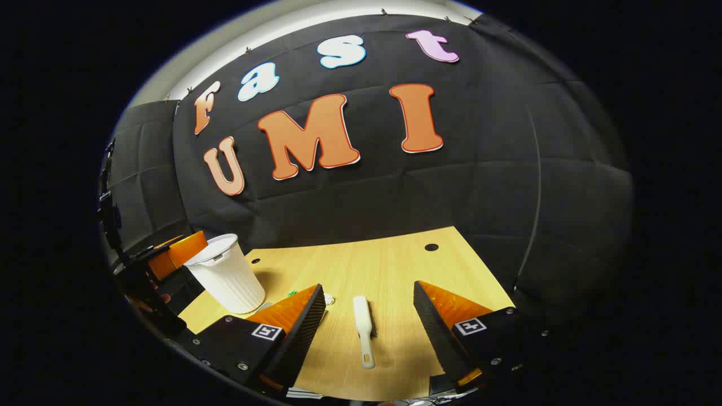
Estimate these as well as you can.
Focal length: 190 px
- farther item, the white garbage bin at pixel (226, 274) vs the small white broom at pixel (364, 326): the white garbage bin
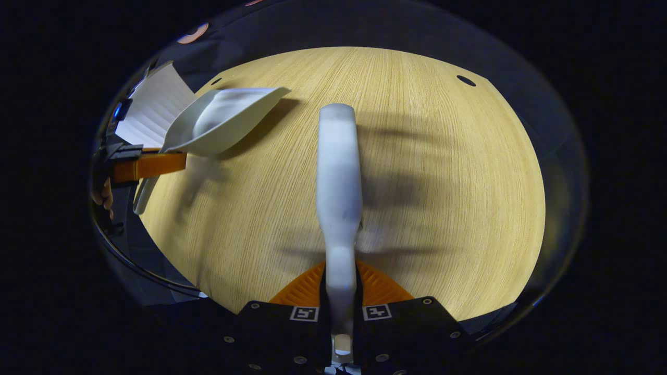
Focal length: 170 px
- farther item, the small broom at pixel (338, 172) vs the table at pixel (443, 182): the table
